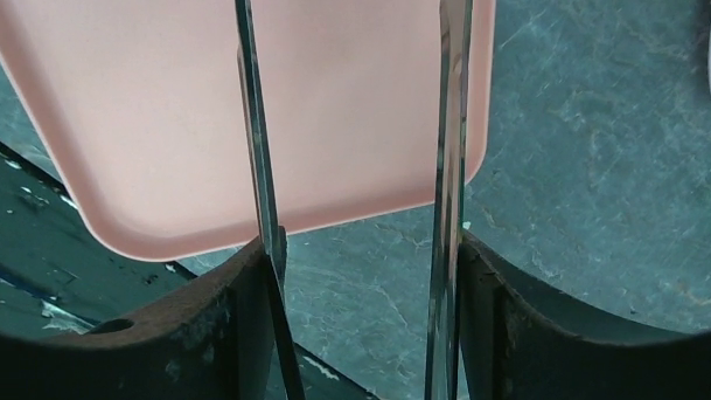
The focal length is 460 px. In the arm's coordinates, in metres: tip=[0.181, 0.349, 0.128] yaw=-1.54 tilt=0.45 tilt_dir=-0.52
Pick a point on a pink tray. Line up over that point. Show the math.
Pink tray: at (118, 21)
Where the gripper would land: (313, 118)
Gap right in the picture ~ -0.082 m
Gap up in the picture ~ 0.055 m
Picture right, in the arm's axes = (cos(yaw), sin(yaw)) = (cos(-1.54), sin(-1.54)) = (0.031, -1.000)
Picture up, in the arm's axes = (-sin(yaw), cos(yaw)) = (1.000, 0.031)
Move = gap right * picture right + gap up * picture up = -0.082 * (0.031, -1.000) + 0.055 * (1.000, 0.031) = (0.052, 0.084) m
Goal = tip + move = (0.181, 0.349) + (0.052, 0.084) = (0.233, 0.433) m
Length of the move = sqrt(0.052**2 + 0.084**2) = 0.099 m
Lined up to begin with (within 0.02 m)? 0.099 >= 0.02, so no
